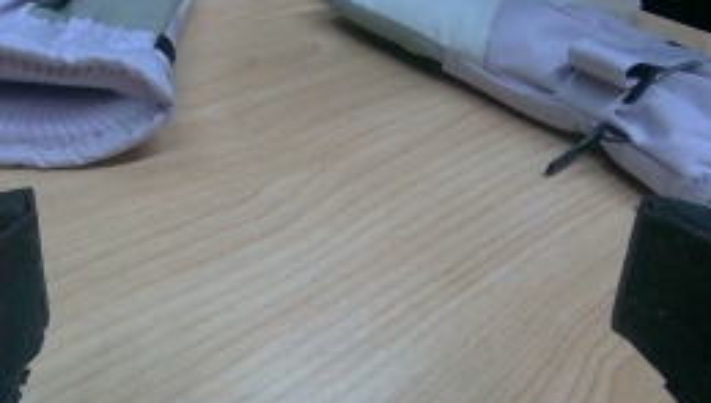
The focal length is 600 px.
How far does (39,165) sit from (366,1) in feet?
0.647

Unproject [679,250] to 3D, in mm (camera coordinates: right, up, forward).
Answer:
(40, -6, 80)

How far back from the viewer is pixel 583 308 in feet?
0.642

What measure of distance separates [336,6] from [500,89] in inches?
4.43

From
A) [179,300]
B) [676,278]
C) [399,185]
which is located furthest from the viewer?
[399,185]

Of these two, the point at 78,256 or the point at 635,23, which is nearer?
the point at 78,256

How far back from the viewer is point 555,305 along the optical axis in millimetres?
194

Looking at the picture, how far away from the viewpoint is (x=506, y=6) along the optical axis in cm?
29.7

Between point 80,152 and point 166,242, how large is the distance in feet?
0.178

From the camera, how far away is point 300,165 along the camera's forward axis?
23.4cm

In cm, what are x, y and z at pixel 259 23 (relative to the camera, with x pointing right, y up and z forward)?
(-5.7, 10.6, 34.8)

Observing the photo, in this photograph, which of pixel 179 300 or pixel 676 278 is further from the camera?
pixel 179 300

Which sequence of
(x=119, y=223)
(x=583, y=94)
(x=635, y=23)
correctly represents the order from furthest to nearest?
(x=635, y=23), (x=583, y=94), (x=119, y=223)

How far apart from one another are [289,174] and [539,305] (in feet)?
0.323

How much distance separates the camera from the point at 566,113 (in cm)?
27.5

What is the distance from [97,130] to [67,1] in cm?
10.0

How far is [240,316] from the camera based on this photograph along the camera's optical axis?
166mm

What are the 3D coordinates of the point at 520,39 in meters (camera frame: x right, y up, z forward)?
(0.074, 0.074, 0.283)

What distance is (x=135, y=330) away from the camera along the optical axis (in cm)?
15.5

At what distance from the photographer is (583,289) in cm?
20.3

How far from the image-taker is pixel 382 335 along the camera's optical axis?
6.72 inches

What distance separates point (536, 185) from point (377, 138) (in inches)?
2.63

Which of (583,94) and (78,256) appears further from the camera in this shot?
(583,94)
